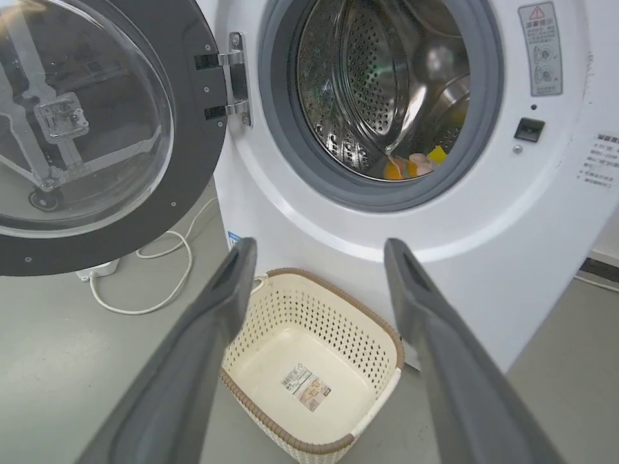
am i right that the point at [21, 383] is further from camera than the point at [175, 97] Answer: yep
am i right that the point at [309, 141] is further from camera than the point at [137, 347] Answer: nope
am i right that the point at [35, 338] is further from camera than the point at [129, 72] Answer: yep
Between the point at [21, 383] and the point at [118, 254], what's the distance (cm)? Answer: 38.1 cm
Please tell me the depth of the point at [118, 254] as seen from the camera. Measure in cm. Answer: 50.5 cm
